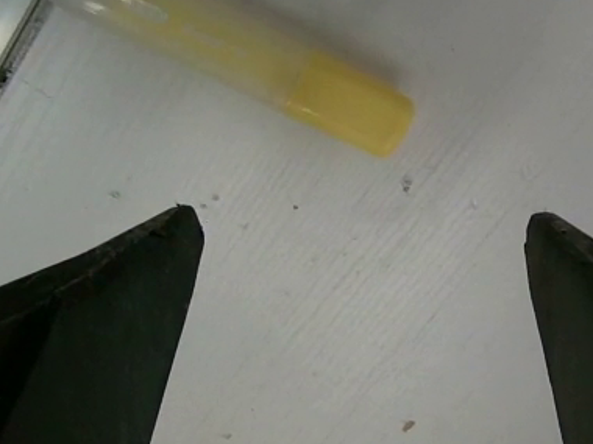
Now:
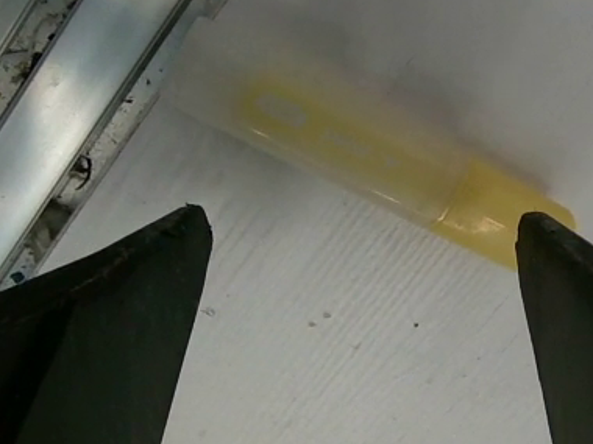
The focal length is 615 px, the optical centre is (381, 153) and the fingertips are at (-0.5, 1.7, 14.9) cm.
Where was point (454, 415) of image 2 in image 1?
[340, 291]
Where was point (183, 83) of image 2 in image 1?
out of view
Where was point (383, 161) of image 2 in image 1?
[234, 51]
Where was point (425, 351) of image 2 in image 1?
[306, 231]
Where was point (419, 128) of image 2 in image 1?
[269, 26]
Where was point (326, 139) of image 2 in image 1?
[185, 33]
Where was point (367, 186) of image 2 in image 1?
[226, 74]
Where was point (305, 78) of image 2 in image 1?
out of view
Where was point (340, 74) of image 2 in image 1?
out of view
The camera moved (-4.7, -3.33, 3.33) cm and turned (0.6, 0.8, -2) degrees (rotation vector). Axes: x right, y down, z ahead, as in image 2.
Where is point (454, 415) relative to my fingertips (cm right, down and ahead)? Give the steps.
Same point in image 1: (340, 291)
Lens distortion: small
Without the rotation = (340, 291) rotated by (-0.6, -0.8, 2) degrees = (326, 296)
Shift in x = 326 − 454 = -128 px
Pixels from centre = 326 − 381 = -55 px
Depth = (focal length × move right − pixels from centre × move ahead) ÷ shift = (615 × (-4.7) − (-55) × 3.33) ÷ (-128) = (-2890.5 − (-183.15)) ÷ (-128) = -2707.35 ÷ (-128) = 21.2 cm
Right of the camera = (x − centre x) × depth ÷ focal length = (454 − 381) × 21.2 ÷ 615 = 2.5 cm
Down from the camera = (y − centre y) × depth ÷ focal length = (415 − 153) × 21.2 ÷ 615 = 9.0 cm
Offset = (right, down, depth) − fingertips = (2.5, 9.0, 21.2) − (-0.5, 1.7, 14.9) = (3.0, 7.3, 6.3) cm
Between the fingers? no
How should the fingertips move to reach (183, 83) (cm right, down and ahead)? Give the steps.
Same point in image 1: out of view, so can't triangulate
Estimated depth ≈ 14.3 cm
Right of the camera = (x − centre x) × depth ÷ focal length = (183 − 381) × 14.3 ÷ 615 = -4.6 cm
Down from the camera = (y − centre y) × depth ÷ focal length = (83 − 153) × 14.3 ÷ 615 = -1.6 cm
Offset = (right, down, depth) − fingertips = (-4.6, -1.6, 14.3) − (-0.5, 1.7, 14.9) = (-4.1, -3.3, -0.6) cm
Between the fingers? no
